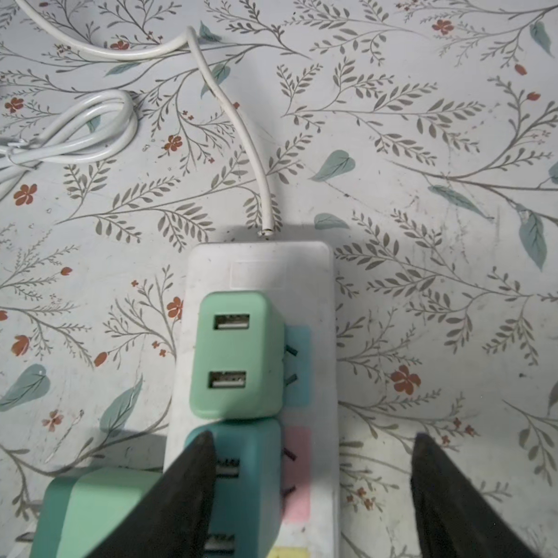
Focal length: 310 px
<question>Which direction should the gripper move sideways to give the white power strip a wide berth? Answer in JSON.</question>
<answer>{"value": "right"}</answer>
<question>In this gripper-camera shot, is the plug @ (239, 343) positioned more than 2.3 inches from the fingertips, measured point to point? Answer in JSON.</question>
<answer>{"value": false}</answer>
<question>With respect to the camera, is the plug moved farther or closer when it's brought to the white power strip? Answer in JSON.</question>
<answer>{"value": "farther"}</answer>
